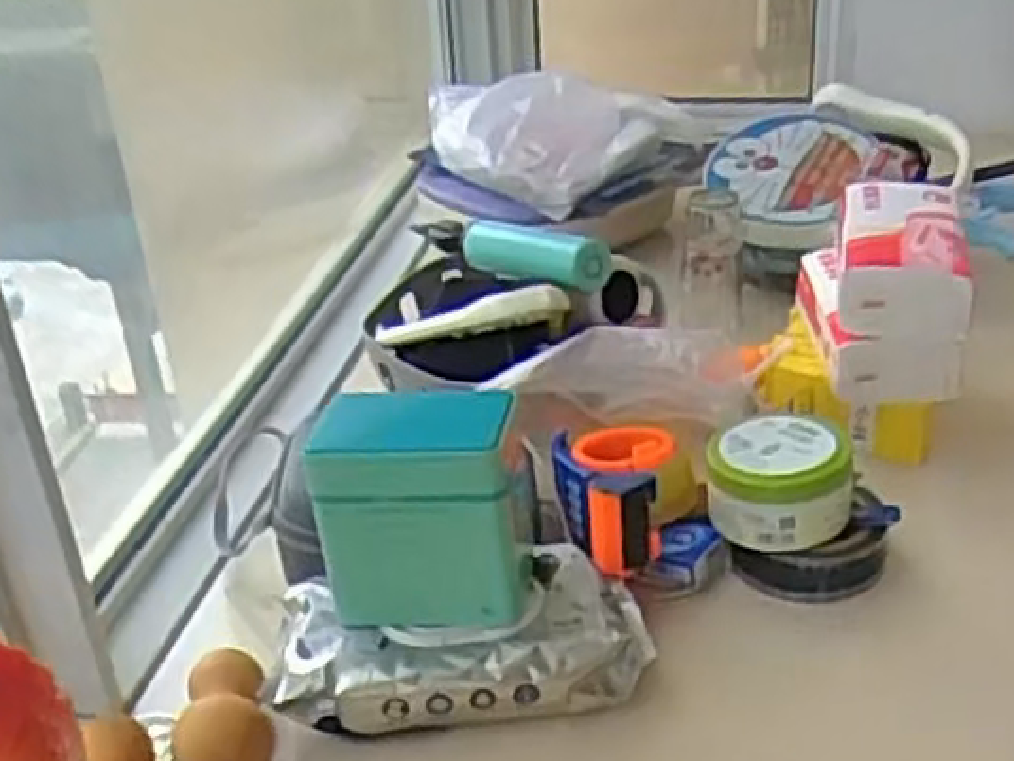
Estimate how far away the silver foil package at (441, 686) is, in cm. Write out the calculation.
Edges: (271, 683), (647, 625)
Actual span ≈ 23.3 cm
Span in the image = √((647 - 271)² + (683 - 625)²) = 380 px
Focal length ≈ 1290 px
Distance = focal length × actual span / span in the image = 1290 × 23.3 / 380 = 79.1 cm
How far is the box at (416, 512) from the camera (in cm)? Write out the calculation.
Edges: (416, 391), (416, 633)
Actual span ≈ 14.5 cm
Span in the image = 633 - 391 = 242 px
Distance = focal length × actual span / span in the image = 1290 × 14.5 / 242 = 77.3 cm
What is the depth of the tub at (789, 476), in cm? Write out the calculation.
Edges: (706, 484), (855, 484)
Actual span ≈ 9.9 cm
Span in the image = 855 - 706 = 149 px
Distance = focal length × actual span / span in the image = 1290 × 9.9 / 149 = 85.7 cm
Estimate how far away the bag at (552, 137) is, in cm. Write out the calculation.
Edges: (431, 95), (653, 156)
Actual span ≈ 24.2 cm
Span in the image = √((653 - 431)² + (156 - 95)²) = 230 px
Distance = focal length × actual span / span in the image = 1290 × 24.2 / 230 = 135.7 cm
